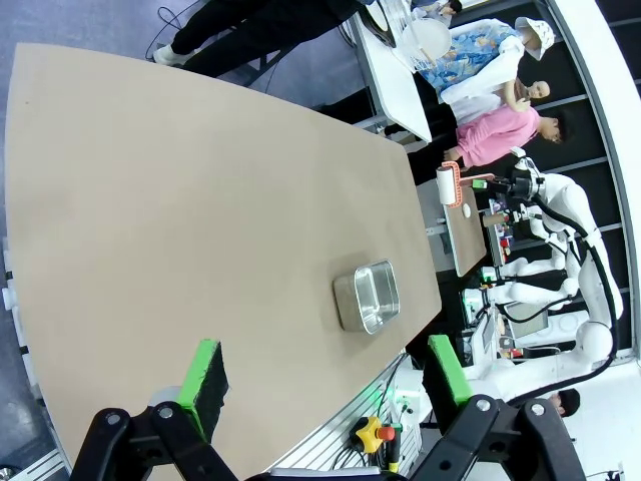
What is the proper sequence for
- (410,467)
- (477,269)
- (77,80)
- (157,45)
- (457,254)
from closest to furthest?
(77,80) < (410,467) < (157,45) < (457,254) < (477,269)

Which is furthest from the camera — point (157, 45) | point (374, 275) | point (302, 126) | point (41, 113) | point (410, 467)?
point (157, 45)

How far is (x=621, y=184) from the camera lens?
119.20 inches

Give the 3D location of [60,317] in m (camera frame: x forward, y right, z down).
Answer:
(0.287, -0.252, 0.069)

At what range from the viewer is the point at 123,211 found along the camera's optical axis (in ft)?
1.213

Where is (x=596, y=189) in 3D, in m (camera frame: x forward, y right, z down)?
(3.299, 3.189, -0.647)

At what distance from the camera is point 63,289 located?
29.5cm

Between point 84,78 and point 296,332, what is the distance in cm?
48.2

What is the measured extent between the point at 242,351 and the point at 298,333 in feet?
0.412

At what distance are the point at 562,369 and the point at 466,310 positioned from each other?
1.309 meters

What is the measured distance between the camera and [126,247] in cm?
36.6

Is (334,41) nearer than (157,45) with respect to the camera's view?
No

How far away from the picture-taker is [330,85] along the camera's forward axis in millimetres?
2777

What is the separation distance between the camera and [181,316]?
1.340 feet

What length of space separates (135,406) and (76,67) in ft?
1.303

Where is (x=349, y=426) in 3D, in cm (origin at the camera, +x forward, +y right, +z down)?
(88.3, 7.8, 47.8)

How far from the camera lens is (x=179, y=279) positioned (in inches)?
16.41

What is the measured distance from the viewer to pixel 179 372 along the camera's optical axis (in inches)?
15.22

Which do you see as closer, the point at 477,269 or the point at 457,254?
the point at 457,254

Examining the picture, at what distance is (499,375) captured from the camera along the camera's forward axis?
0.918m

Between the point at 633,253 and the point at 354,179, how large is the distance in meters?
4.086

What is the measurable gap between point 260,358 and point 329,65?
9.507 ft
